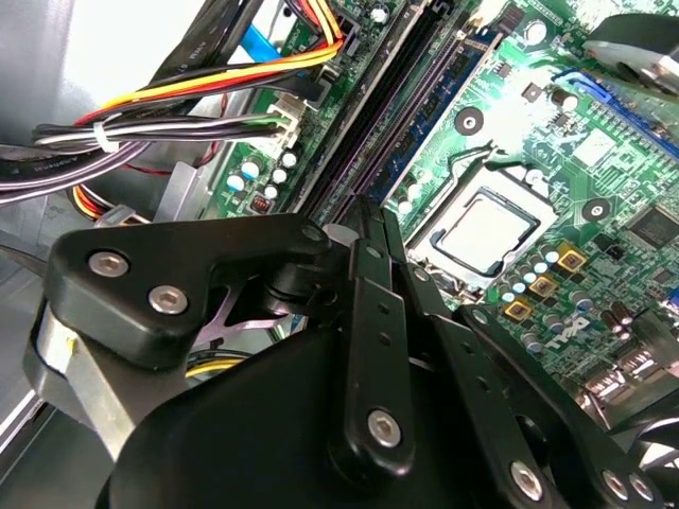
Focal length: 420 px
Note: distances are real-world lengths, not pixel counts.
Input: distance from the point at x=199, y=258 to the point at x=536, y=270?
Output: around 170 mm
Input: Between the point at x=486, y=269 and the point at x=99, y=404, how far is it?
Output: around 178 mm
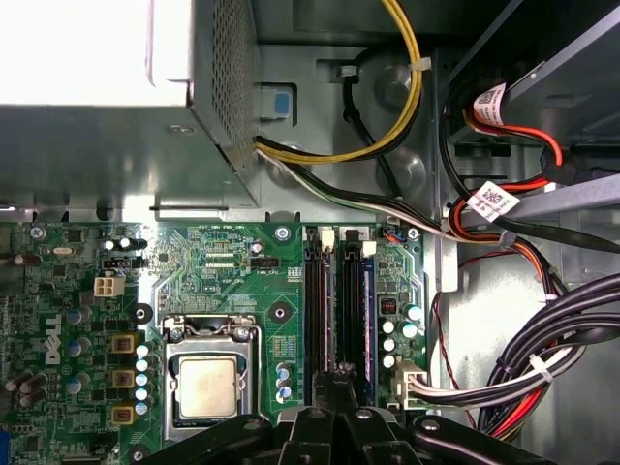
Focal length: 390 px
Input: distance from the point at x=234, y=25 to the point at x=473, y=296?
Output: around 194 mm
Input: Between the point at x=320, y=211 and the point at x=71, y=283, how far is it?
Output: around 142 mm
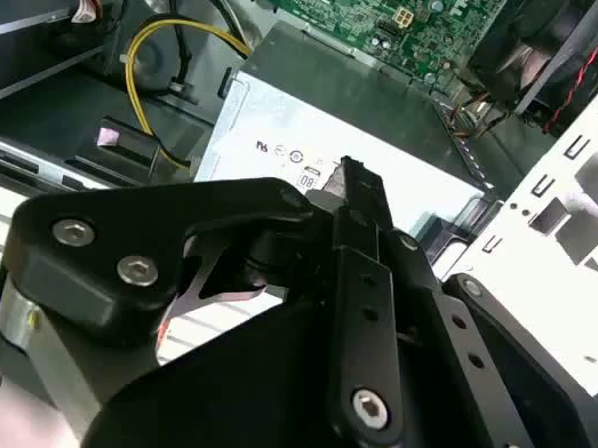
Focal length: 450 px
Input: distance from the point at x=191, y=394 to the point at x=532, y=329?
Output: around 500 mm
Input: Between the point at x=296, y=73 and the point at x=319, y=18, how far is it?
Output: around 105 mm
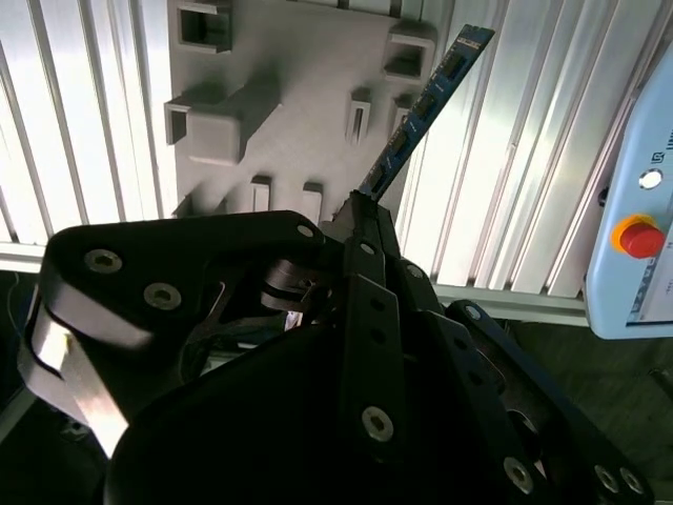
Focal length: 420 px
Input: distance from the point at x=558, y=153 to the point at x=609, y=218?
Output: around 70 mm
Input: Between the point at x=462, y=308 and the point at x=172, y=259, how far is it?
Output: around 83 mm
